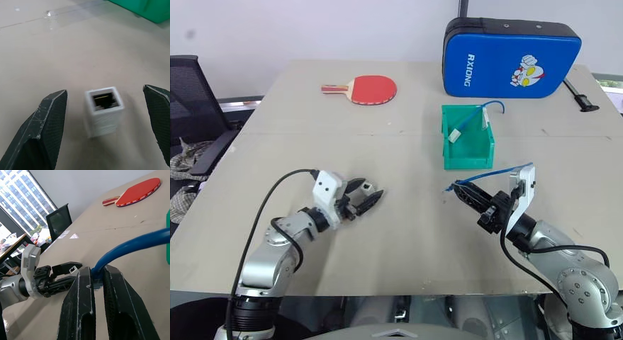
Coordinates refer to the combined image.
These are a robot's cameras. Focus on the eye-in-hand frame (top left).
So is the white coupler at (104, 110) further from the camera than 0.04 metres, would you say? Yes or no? Yes
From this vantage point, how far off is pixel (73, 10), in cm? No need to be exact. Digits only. 26
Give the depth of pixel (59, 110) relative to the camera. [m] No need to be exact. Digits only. 0.09
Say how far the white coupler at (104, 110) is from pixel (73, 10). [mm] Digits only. 231
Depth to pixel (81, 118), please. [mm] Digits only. 108
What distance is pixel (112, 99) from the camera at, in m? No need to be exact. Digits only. 0.10
